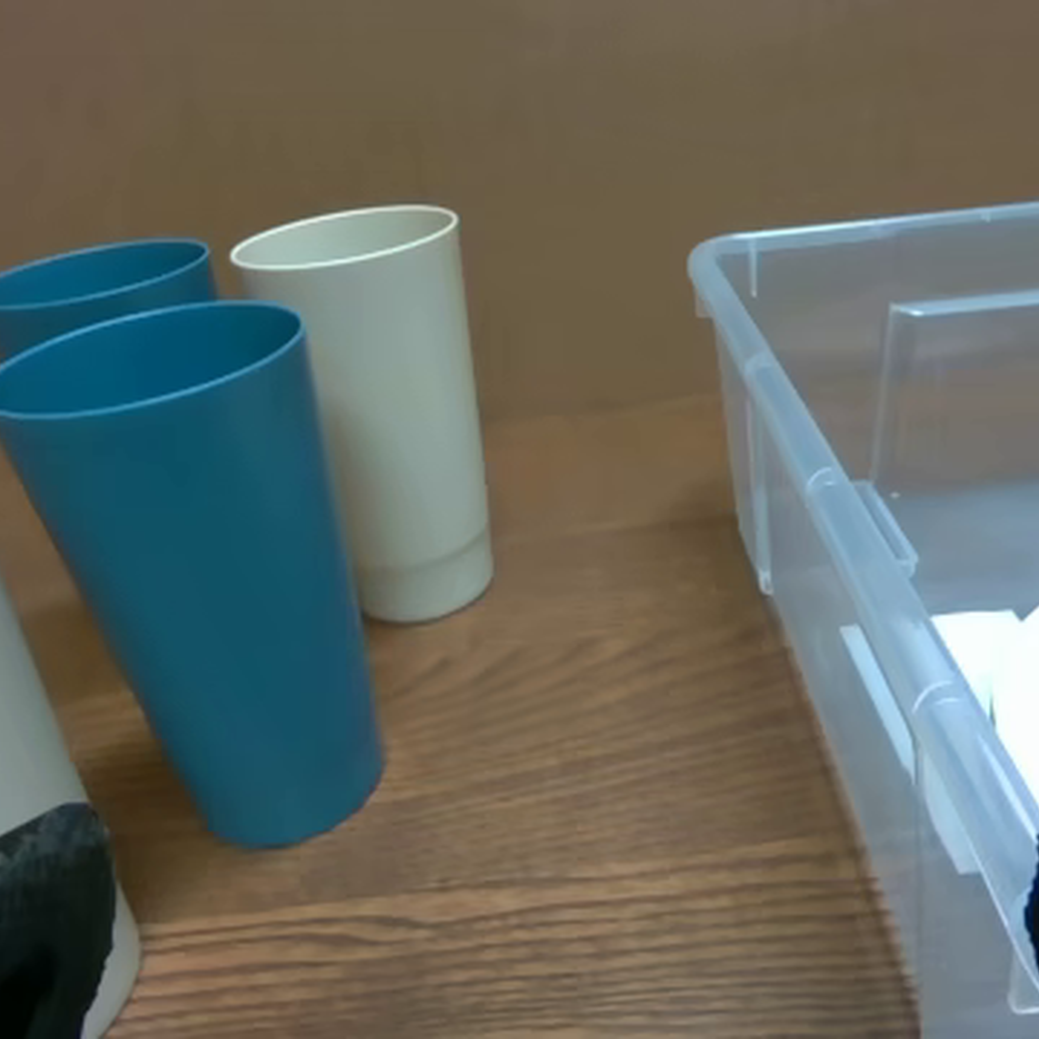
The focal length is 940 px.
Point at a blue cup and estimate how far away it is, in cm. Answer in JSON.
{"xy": [151, 414], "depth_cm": 23.1}
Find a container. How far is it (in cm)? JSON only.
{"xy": [1028, 417], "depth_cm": 46.2}
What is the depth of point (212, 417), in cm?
23.9
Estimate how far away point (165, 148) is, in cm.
53.0
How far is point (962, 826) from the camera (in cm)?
14.4
